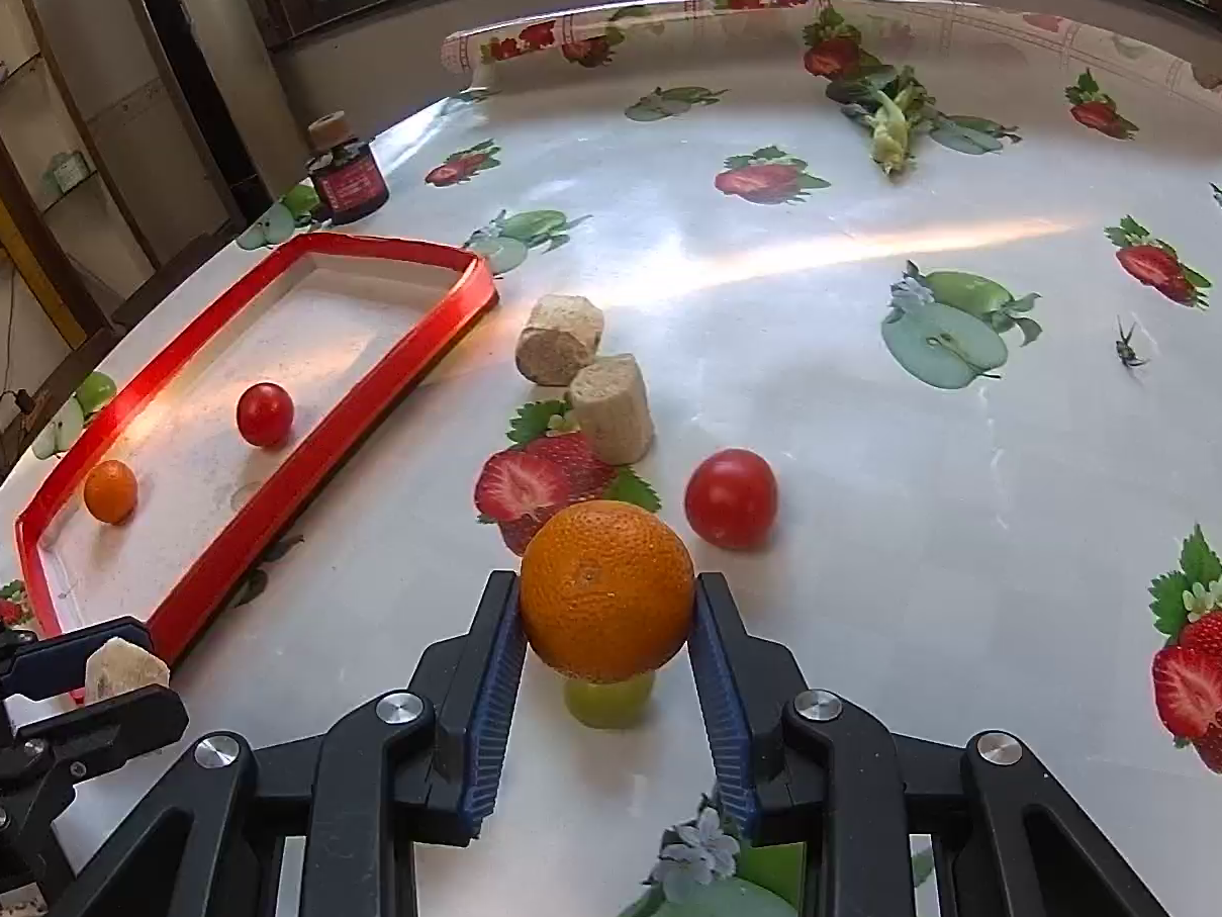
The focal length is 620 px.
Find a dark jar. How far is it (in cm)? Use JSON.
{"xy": [347, 178], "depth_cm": 45.0}
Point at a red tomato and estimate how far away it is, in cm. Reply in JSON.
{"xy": [729, 501], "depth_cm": 19.2}
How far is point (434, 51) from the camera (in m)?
1.51
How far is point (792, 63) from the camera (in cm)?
51.0
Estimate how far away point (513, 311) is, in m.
0.33
